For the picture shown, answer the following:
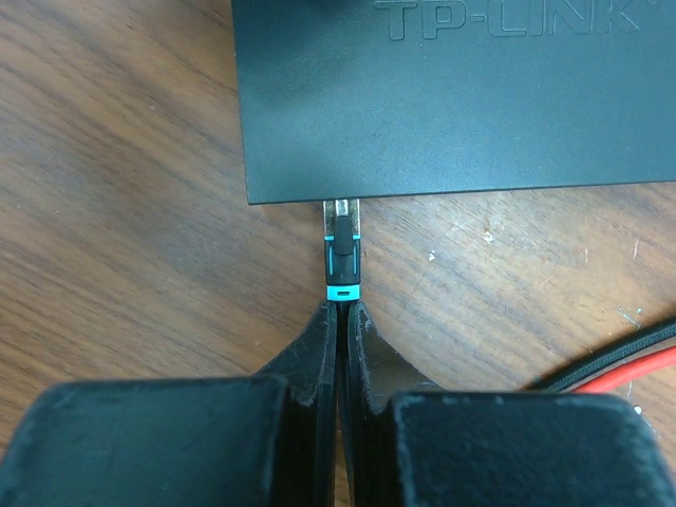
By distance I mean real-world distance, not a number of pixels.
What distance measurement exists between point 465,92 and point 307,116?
4.6 centimetres

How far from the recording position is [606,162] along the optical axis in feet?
0.410

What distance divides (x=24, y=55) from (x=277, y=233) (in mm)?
101

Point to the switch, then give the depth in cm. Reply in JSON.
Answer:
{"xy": [454, 106], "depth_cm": 12.1}

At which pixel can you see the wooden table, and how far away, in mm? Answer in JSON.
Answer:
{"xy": [127, 232], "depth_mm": 146}

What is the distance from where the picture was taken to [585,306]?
0.159 metres

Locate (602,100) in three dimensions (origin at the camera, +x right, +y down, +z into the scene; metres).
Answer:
(0.076, -0.047, 0.122)

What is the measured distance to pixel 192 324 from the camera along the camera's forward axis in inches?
5.96

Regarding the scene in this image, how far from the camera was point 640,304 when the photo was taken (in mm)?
160

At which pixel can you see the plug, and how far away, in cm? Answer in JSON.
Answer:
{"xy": [340, 245], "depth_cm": 13.5}

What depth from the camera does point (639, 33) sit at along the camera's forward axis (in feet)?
0.393

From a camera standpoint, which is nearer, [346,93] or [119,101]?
[346,93]

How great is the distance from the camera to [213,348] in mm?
153

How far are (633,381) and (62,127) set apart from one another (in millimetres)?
232

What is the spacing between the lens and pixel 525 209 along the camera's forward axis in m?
0.152

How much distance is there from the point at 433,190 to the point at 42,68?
135mm

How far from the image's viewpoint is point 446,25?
0.118m

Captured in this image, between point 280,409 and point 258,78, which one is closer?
point 280,409

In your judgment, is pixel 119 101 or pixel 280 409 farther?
pixel 119 101

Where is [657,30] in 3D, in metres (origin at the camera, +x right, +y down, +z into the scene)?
(0.091, -0.067, 0.120)
